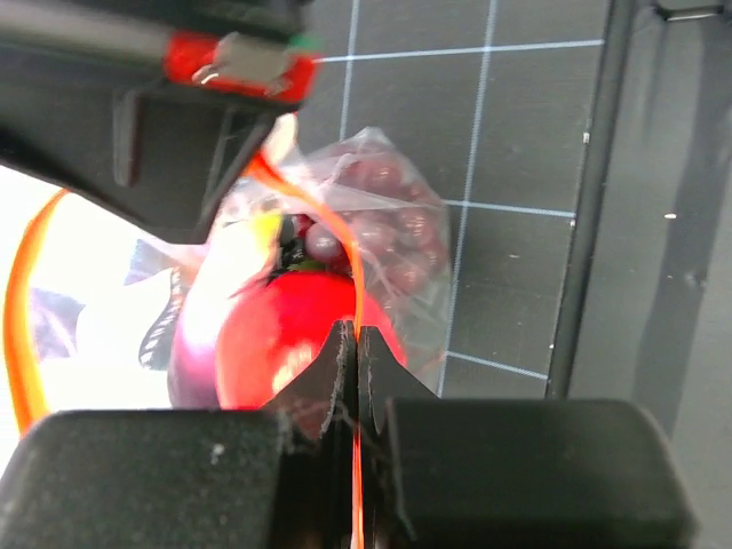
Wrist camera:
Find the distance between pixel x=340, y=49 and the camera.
That's 354 millimeters.

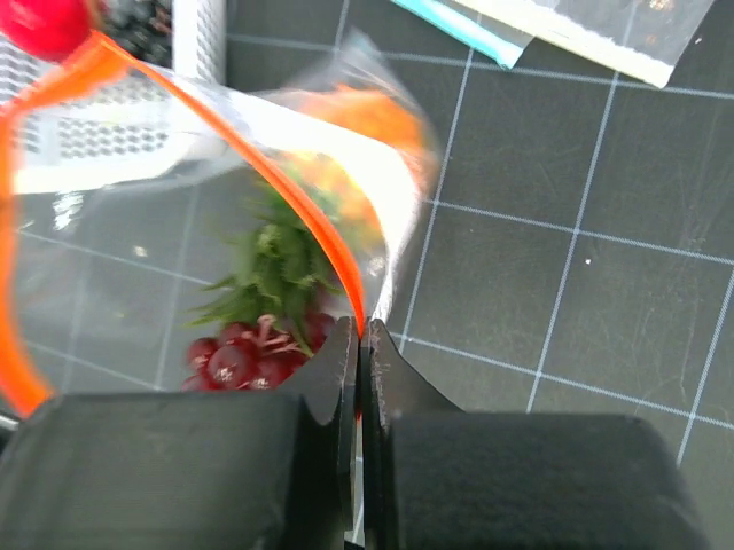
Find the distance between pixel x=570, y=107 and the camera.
That's 324 millimeters.

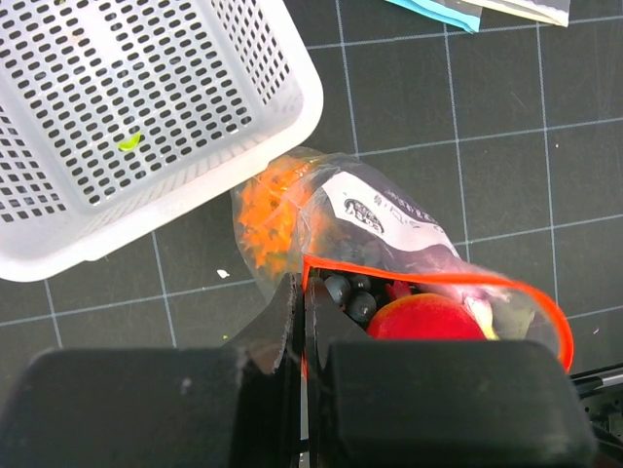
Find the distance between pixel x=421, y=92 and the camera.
That's 388 millimeters.

